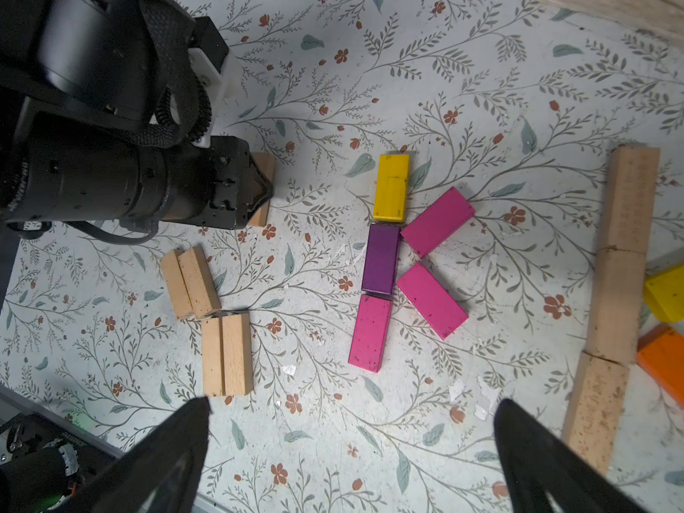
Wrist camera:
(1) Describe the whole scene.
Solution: Rectangular blocks in yellow, purple, pink, orange and natural wood lie on a white surface printed with leaves and flowers. A black robot arm comes in from the upper left, with its end at a plain wooden block. The dark tips of a gripper show at the bottom edge, and a line of plain wooden blocks runs along the right side.
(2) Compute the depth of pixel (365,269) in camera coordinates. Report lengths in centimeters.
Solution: around 27 centimetres
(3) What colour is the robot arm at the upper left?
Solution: Mostly black
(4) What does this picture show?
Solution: A black robot arm reaches over a floral-patterned surface where coloured and plain wooden blocks are laid out.
